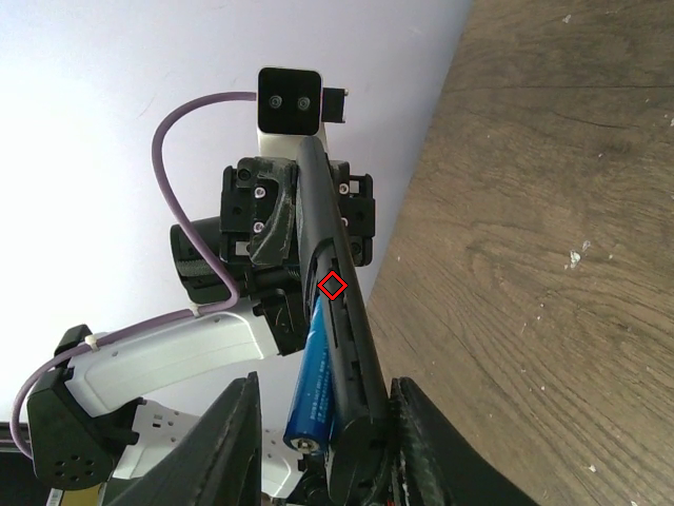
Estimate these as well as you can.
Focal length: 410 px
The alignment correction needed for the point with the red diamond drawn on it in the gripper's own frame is 3 millimetres to the left and 20 millimetres up.
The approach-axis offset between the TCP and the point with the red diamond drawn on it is 19 millimetres.
